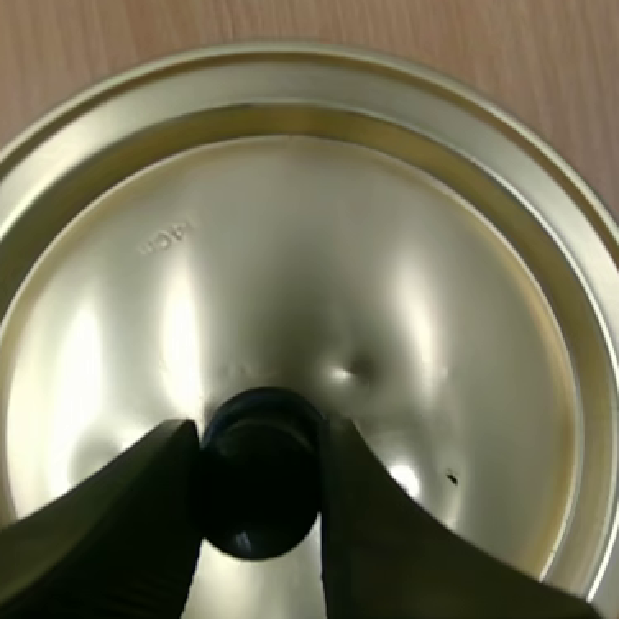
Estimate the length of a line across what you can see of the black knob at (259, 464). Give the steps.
Actual size ≈ 3.3 cm
Edge pixels: (257, 560), (261, 390)
Apparent size = √((261 − 257)² + (560 − 390)²) = 170 px
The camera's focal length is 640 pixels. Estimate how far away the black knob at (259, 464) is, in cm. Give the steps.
Distance = focal length × actual size / apparent size = 640 × 3.3 / 170 = 12.4 cm
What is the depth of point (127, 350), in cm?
14.8
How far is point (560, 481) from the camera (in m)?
0.142
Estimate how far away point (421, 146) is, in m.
0.145
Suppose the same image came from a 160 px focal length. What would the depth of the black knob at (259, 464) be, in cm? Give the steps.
Distance = focal length × actual size / apparent size = 160 × 3.3 / 170 = 3.1 cm
